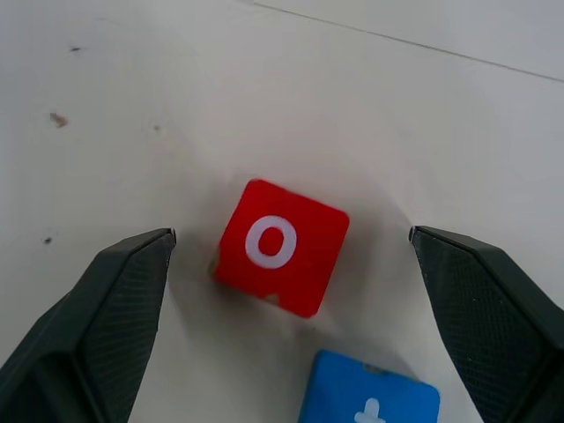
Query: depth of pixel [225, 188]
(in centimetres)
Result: Approx. 12.3 centimetres
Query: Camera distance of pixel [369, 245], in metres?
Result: Approx. 0.117 metres
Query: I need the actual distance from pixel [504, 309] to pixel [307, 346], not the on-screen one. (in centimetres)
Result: Approx. 6.1 centimetres
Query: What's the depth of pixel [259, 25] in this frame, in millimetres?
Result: Approx. 142 millimetres
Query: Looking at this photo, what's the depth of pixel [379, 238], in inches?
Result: Approx. 4.6 inches
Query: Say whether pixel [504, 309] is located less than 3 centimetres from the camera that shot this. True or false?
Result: False
